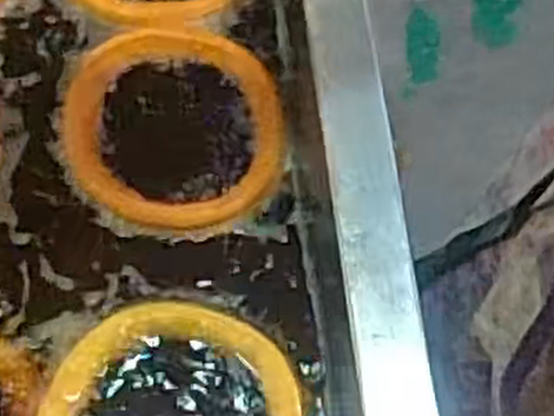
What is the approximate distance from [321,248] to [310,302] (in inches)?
1.54

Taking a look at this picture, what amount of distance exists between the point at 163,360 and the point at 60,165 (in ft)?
0.52

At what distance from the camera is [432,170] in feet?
4.85

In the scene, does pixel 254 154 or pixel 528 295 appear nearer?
pixel 528 295

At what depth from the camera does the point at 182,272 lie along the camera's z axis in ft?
2.05

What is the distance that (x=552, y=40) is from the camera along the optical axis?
157.0cm

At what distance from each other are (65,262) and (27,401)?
97 mm

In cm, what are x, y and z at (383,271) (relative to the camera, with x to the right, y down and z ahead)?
(6.1, 3.7, 54.7)

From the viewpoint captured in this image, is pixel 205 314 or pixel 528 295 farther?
pixel 205 314

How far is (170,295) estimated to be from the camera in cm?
61.7

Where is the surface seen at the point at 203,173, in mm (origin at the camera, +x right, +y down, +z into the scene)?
(-52, -24, 661)

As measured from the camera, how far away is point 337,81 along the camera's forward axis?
59.8 centimetres

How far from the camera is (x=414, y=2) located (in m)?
1.61

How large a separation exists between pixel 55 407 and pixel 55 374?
0.070ft

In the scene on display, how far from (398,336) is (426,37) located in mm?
1120

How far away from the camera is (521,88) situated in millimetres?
1546

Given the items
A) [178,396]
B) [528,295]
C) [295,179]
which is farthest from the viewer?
[295,179]

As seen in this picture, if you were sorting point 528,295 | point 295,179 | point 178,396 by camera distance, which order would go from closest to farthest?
point 528,295 → point 178,396 → point 295,179

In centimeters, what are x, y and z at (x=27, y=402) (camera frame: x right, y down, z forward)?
(-15.9, 12.4, 58.8)

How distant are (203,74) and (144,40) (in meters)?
0.05

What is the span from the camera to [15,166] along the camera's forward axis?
0.66 m

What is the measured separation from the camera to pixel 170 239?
0.64 metres
